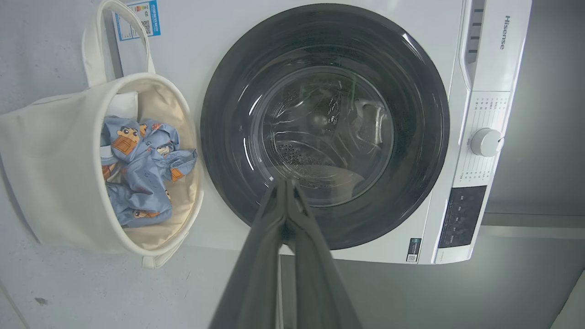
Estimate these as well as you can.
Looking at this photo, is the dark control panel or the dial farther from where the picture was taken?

dark control panel

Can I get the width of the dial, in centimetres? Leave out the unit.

4.7

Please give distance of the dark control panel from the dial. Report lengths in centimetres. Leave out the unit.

16.3

